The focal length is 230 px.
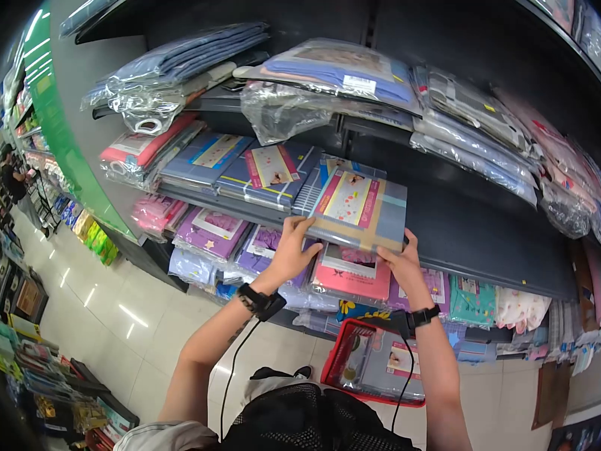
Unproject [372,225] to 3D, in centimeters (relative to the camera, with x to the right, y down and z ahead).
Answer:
(17.8, -0.1, 55.1)

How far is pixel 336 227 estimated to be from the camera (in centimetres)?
53.9

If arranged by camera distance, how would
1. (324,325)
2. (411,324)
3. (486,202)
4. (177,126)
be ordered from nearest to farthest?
1. (411,324)
2. (486,202)
3. (177,126)
4. (324,325)

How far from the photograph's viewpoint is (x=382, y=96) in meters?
0.285

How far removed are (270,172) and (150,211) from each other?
0.674 metres

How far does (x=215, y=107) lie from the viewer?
422mm

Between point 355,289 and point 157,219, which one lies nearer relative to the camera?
point 355,289

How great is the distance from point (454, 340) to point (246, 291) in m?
1.083

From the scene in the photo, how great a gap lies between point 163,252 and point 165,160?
743mm

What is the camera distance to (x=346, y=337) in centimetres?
102.7

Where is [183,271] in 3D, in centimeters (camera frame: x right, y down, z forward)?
(-70.0, 26.9, 123.0)

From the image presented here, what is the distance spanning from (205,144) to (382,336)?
3.265 ft

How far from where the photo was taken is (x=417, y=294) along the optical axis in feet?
1.388

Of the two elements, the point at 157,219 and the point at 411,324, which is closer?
the point at 411,324

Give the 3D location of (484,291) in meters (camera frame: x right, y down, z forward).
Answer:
(0.819, 0.301, 0.763)

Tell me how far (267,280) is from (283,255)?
0.204 ft

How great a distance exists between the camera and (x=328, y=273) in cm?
81.2

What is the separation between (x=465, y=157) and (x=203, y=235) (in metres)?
0.906

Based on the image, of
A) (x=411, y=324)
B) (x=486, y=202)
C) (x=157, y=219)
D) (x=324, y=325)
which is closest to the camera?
(x=411, y=324)

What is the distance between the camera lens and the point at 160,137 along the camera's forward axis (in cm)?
68.8

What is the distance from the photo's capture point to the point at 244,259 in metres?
0.862

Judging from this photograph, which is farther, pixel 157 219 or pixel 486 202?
pixel 157 219

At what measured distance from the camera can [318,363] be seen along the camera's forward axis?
138.3 centimetres
